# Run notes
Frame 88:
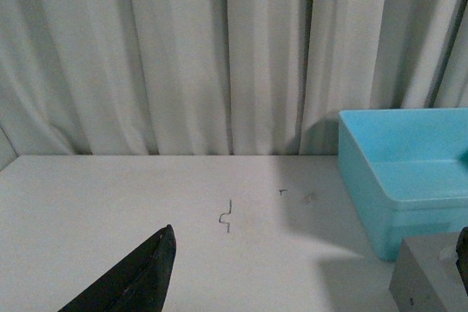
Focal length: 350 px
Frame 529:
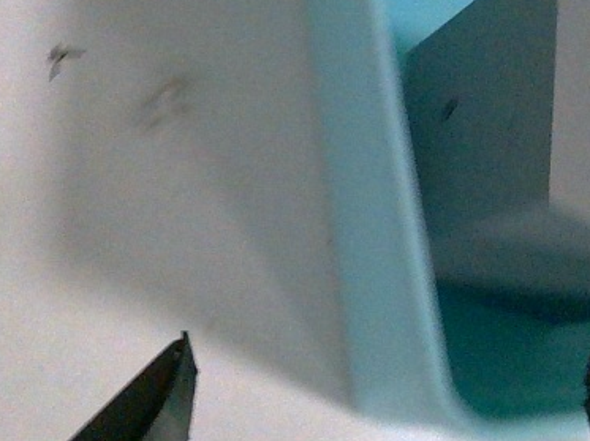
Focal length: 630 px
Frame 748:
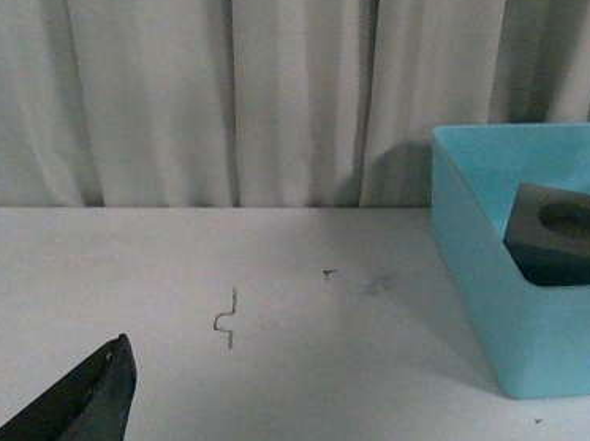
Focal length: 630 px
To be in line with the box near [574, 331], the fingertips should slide 14.8 cm to the right.
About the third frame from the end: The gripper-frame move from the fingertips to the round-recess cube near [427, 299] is 12.8 cm to the right, 19.8 cm down and 12.9 cm forward.
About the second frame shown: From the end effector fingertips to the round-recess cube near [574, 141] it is 11.0 cm.
